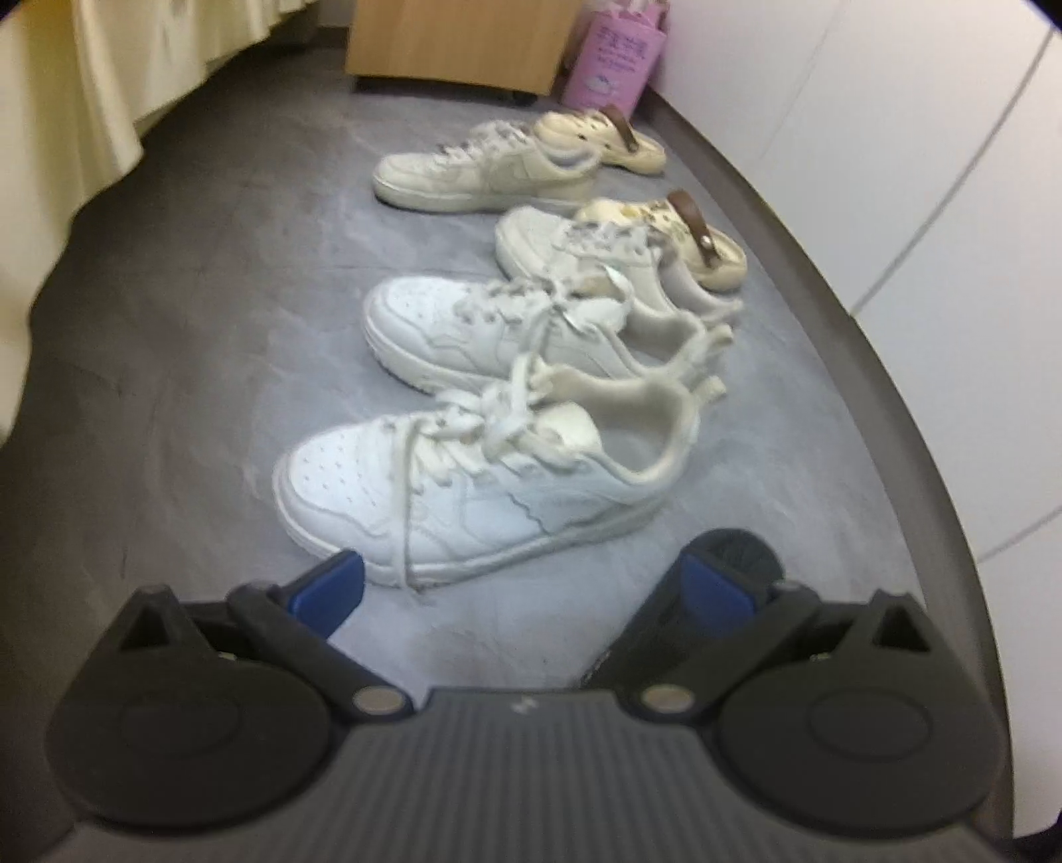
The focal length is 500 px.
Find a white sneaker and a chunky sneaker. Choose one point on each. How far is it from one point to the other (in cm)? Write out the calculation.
White sneaker: pixel (562, 457), depth ~ 27.0 cm
Chunky sneaker: pixel (503, 166), depth ~ 50.8 cm
Gap across the image ~ 32.8 cm
Depth gap = 50.8 - 27.0 = 23.8 cm
Total distance = sqrt(gap across the image**2 + depth gap**2) = sqrt(32.8**2 + 23.8**2) = 40.5 cm
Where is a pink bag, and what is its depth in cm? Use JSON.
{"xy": [624, 43], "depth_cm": 77.6}
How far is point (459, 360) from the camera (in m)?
0.370
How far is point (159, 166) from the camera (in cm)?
46.9
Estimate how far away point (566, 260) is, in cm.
46.3
